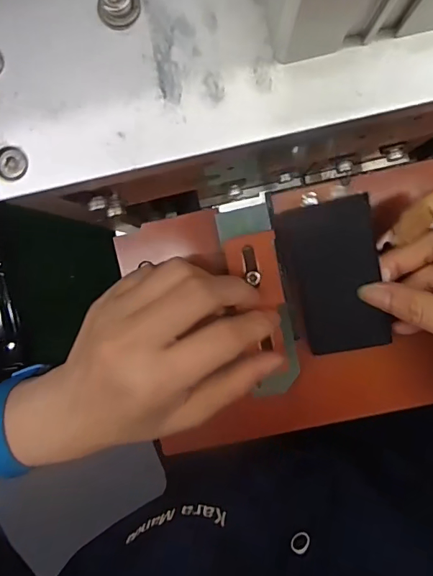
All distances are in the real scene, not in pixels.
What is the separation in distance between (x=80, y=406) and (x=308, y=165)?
17.9 cm

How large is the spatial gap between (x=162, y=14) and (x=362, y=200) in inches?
5.64

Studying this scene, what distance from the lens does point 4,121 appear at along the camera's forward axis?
134 millimetres

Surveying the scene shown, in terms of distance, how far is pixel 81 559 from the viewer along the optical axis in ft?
0.93

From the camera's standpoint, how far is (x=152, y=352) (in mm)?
205

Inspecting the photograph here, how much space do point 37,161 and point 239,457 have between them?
0.696 feet

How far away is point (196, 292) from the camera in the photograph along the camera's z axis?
8.15 inches

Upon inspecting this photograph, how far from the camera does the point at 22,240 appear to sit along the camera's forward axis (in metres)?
0.38

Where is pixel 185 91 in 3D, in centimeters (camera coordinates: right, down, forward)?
(-0.9, -5.6, 13.2)

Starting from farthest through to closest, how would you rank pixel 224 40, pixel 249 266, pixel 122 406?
pixel 249 266
pixel 122 406
pixel 224 40

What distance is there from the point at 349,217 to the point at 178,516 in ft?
0.64

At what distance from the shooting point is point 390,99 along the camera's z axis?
131 mm

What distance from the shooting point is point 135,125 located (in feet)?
0.43

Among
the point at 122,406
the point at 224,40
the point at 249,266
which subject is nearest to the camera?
the point at 224,40

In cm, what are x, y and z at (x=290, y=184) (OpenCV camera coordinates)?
(4.3, -5.9, 26.5)

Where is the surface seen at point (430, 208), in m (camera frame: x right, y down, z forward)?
(0.104, -0.039, 0.223)

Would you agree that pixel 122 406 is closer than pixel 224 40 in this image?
No

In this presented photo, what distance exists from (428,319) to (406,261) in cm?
3.8

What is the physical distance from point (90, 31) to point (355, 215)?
0.16m

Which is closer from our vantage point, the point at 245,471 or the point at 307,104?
the point at 307,104

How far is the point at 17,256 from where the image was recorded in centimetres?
38.1

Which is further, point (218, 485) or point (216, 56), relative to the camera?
point (218, 485)

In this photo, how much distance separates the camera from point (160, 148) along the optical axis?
13.3 centimetres
